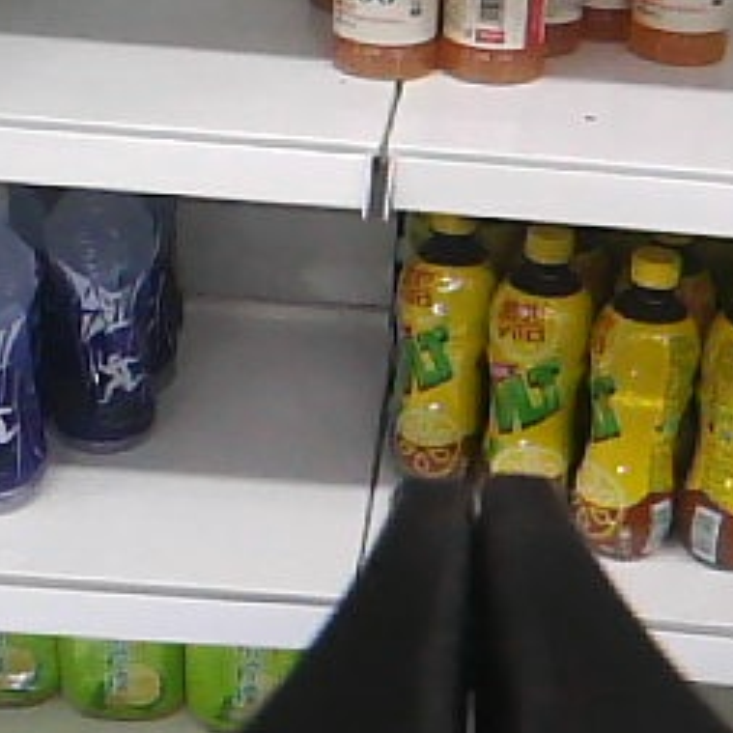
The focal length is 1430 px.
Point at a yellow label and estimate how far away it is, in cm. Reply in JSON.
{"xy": [537, 334], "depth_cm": 88.7}
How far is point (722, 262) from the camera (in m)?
0.886
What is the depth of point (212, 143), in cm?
75.2
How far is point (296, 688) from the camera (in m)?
0.084
